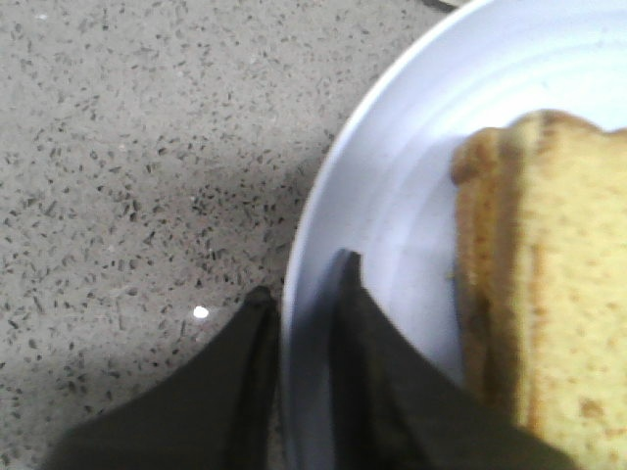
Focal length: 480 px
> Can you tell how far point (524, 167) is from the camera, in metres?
Maybe 0.135 m.
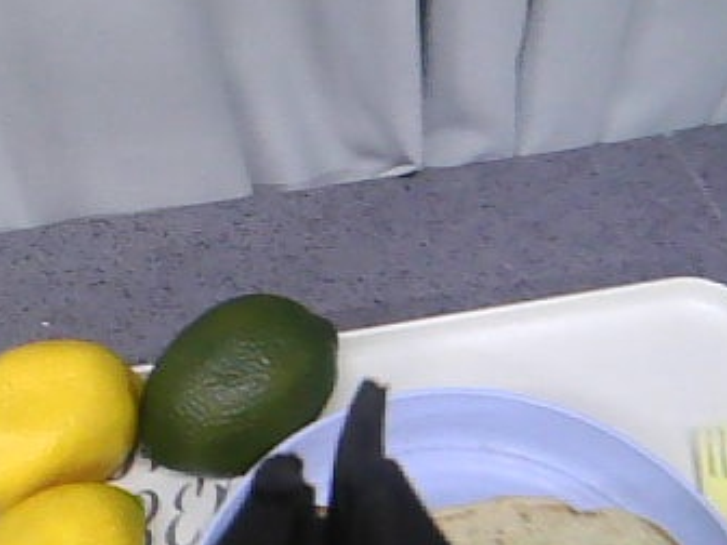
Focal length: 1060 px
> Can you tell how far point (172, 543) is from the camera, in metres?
Maybe 0.431 m.
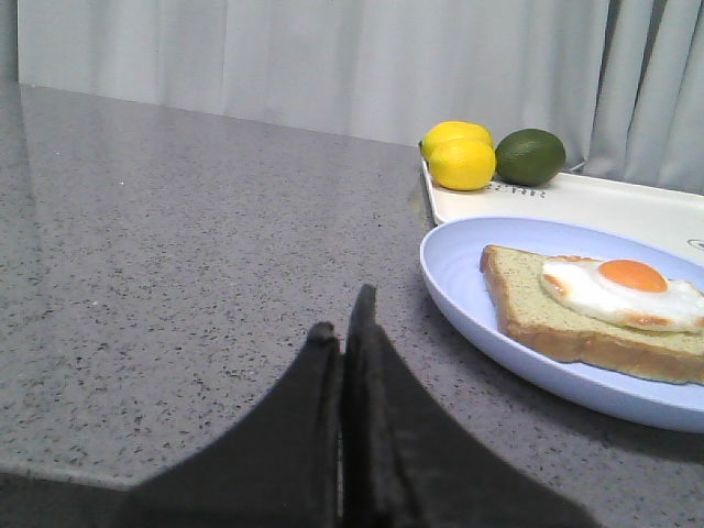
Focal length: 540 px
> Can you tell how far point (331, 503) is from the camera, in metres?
Maybe 0.076 m.
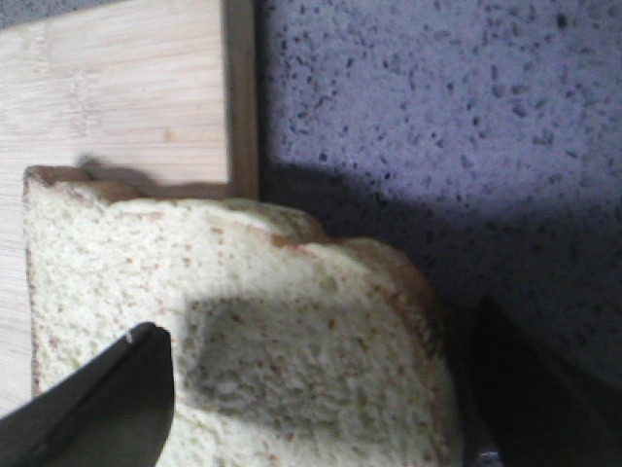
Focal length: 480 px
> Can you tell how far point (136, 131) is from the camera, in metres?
Maybe 0.157 m.
